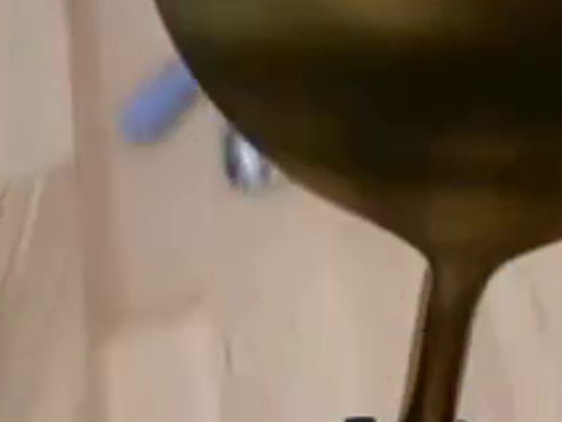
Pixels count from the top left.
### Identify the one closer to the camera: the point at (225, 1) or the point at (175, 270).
point at (225, 1)

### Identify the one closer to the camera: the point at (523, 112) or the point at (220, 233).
point at (523, 112)

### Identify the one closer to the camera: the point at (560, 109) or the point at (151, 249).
point at (560, 109)

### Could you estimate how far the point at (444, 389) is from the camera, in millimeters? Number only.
83

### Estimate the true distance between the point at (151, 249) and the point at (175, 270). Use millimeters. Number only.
14

